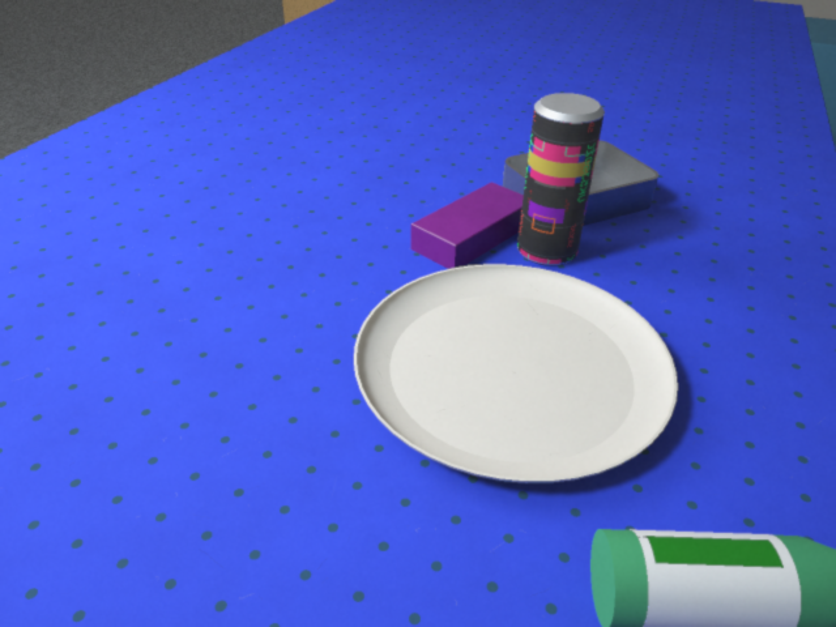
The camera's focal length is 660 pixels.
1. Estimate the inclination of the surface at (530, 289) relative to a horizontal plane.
Approx. 20 degrees.
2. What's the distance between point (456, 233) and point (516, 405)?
Approx. 7.2 inches.
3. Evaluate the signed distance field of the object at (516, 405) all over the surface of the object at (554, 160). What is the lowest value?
Approx. 1.1 inches.
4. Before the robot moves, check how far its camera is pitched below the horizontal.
Approx. 38 degrees.
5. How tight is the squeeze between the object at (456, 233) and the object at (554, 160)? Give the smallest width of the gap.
Approx. 0.4 inches.
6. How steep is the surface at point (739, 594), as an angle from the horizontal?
Approx. 44 degrees.
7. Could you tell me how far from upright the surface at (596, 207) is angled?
Approx. 0 degrees.
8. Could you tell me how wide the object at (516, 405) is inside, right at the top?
Approx. 8.4 inches.
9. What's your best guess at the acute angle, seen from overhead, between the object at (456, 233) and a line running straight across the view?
Approx. 46 degrees.
